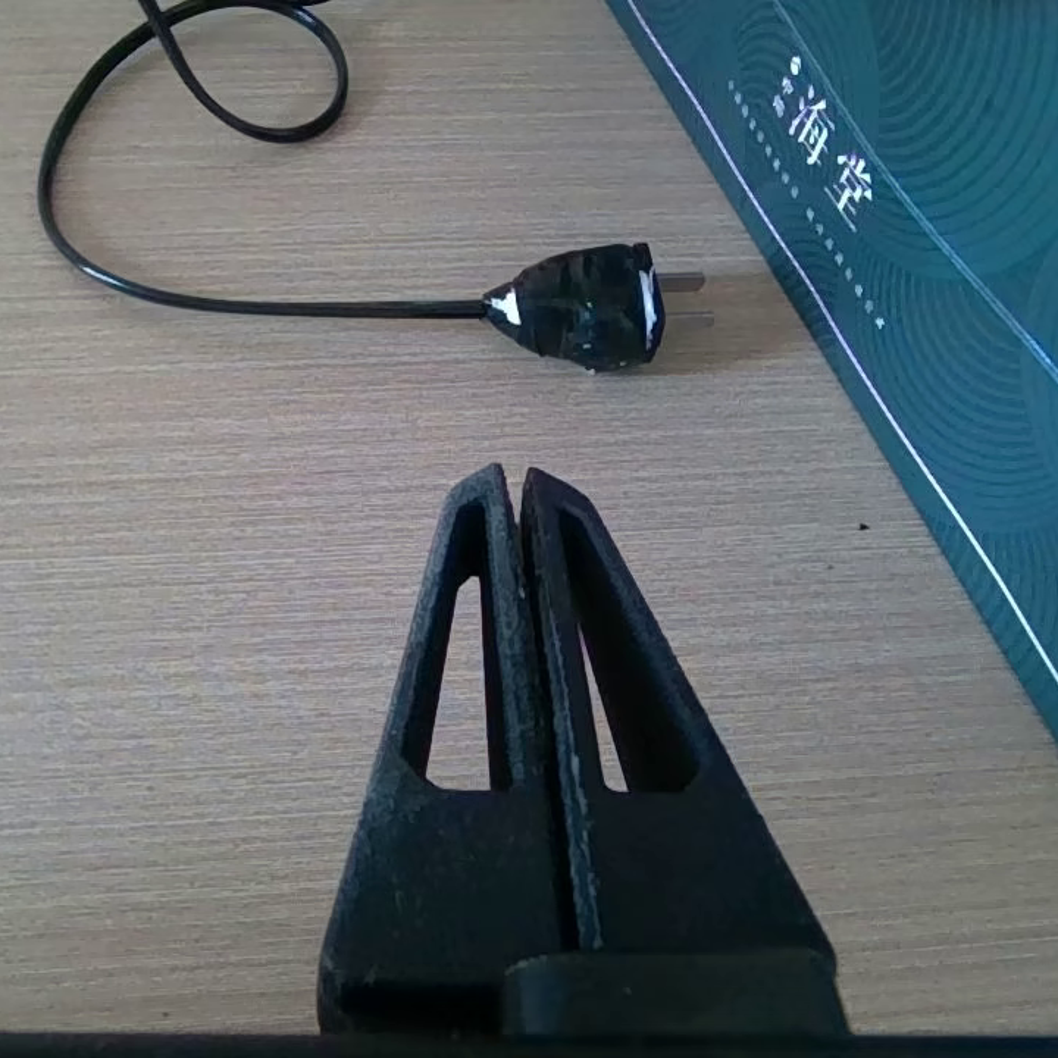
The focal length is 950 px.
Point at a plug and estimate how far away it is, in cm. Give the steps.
Pixel: (579, 310)
Edge pixels: (585, 250), (608, 369)
Size in pixels = sqrt((608 - 585)^2 + (369 - 250)^2) = 121 px
Physical size ≈ 2.9 cm
Depth = focal length * physical size / size in pixels = 950 * 2.9 / 121 = 22.8 cm
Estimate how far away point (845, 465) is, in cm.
24.0
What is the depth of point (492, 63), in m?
0.294
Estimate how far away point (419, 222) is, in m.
0.261
